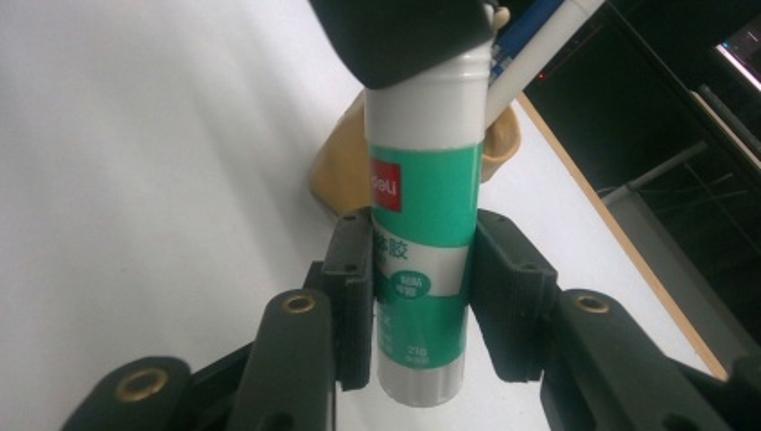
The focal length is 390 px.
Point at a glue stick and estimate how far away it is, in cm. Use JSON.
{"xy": [424, 119], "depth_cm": 7.3}
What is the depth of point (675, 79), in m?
0.922
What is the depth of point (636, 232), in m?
1.524
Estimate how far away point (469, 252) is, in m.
0.089
